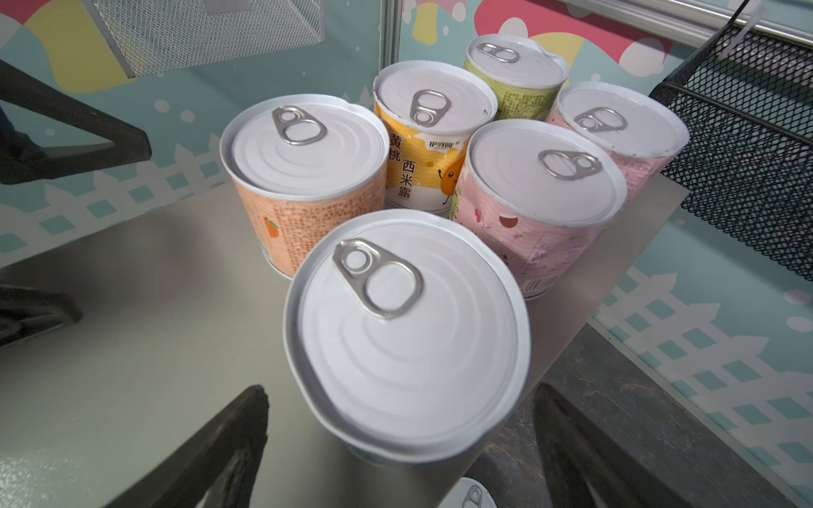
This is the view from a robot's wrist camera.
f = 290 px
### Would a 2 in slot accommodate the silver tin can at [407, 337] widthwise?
No.

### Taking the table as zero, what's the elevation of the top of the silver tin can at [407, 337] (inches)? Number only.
2.4

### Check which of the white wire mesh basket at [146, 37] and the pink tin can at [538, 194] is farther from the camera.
white wire mesh basket

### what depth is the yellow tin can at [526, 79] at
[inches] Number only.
7.6

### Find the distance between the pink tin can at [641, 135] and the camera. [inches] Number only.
6.5

